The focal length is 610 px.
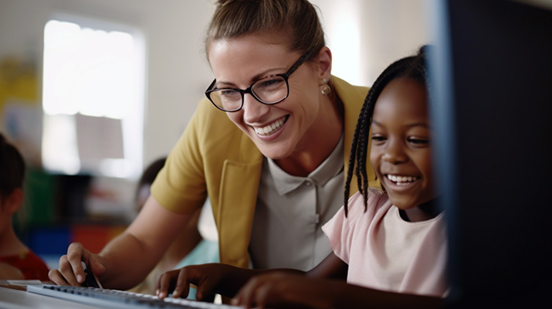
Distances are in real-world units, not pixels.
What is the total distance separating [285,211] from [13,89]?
3.18 m

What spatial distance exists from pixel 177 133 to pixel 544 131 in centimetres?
432

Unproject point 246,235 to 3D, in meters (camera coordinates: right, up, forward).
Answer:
(-0.07, -0.18, 1.39)

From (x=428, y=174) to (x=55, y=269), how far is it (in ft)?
2.26

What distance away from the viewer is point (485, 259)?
0.52 meters

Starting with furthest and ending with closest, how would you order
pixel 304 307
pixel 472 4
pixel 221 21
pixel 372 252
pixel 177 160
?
1. pixel 177 160
2. pixel 221 21
3. pixel 372 252
4. pixel 304 307
5. pixel 472 4

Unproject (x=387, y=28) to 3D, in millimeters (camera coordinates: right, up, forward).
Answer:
(1004, 1125, 5461)

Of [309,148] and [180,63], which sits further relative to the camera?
[180,63]

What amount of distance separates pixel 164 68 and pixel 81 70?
24.3 inches

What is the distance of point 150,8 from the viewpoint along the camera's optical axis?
4.68 metres

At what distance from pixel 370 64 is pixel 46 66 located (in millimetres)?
2617

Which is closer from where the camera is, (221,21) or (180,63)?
(221,21)

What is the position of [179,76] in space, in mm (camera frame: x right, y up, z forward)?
(-753, 612, 4790)

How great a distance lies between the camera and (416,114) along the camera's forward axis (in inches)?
32.5

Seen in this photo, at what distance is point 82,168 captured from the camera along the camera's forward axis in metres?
4.33

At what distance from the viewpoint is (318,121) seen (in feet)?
4.40

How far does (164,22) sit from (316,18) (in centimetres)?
361

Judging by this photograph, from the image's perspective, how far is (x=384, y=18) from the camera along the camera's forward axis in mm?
5448

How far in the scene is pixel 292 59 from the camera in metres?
1.23

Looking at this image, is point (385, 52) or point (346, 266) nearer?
point (346, 266)

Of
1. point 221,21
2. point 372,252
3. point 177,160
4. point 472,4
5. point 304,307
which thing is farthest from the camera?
point 177,160

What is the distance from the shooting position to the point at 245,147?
1.43m

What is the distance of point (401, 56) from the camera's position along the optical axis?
104cm
